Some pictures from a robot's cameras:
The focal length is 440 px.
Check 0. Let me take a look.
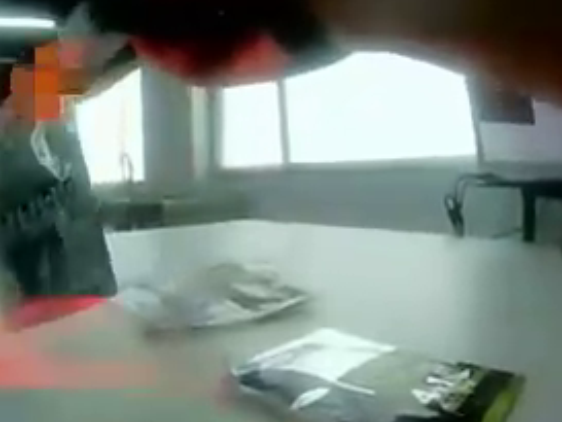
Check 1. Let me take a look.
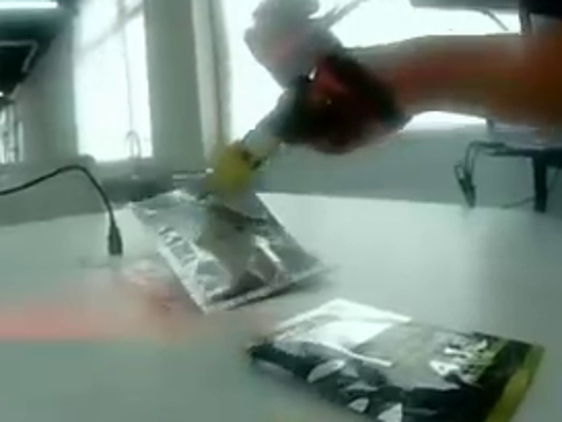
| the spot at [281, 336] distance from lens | 0.26m |
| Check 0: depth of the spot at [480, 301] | 0.39m |
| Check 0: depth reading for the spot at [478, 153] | 0.92m |
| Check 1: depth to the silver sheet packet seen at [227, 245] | 0.38m |
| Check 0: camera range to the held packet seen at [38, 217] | 0.22m |
